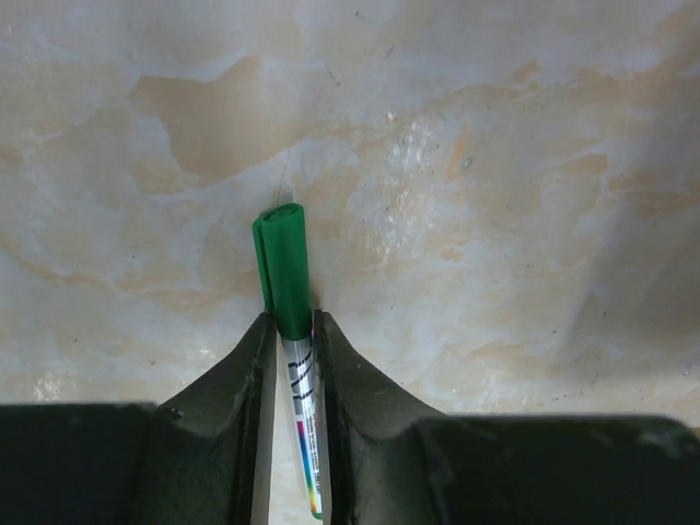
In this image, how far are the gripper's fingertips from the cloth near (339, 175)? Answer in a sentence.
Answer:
I can't see the cloth here.
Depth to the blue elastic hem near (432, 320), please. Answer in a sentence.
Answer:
I can't answer that: there isn't a blue elastic hem in the photo.
